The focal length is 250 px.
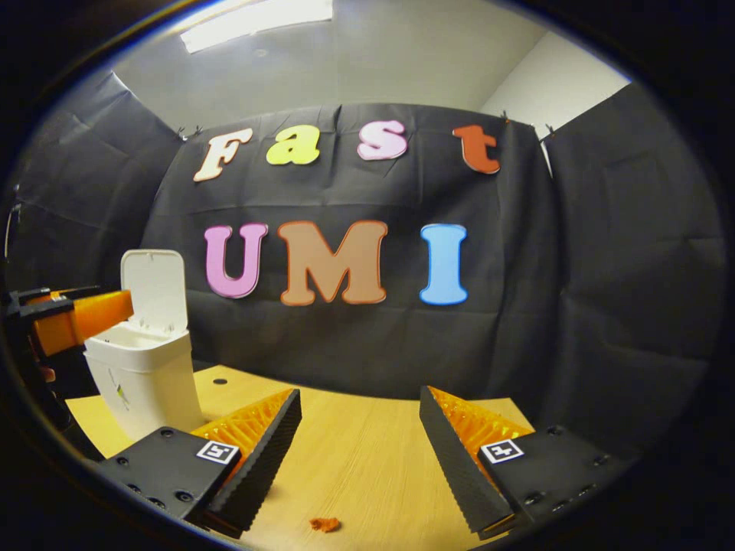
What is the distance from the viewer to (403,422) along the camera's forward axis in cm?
56.2

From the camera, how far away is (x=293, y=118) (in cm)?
101.4

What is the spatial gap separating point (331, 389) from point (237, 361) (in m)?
0.403

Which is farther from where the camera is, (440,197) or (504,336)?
(440,197)

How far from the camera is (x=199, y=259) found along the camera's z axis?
0.905m

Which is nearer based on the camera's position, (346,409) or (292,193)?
(346,409)

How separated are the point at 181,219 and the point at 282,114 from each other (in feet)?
2.658

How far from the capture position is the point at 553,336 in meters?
0.699

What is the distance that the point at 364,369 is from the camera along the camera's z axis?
2.573 ft

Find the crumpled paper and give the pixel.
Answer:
(325, 524)

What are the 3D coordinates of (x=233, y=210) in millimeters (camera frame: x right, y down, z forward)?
(-553, -329, 927)

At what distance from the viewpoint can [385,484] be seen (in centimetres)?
29.3

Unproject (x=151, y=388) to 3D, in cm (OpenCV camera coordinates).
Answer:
(-34.9, 19.5, 24.8)

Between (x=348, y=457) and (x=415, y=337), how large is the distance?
1.562 ft

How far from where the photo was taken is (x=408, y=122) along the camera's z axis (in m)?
0.939

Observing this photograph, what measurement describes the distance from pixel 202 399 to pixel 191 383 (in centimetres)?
27.5

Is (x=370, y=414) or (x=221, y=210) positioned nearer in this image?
(x=370, y=414)

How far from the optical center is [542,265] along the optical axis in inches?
29.67
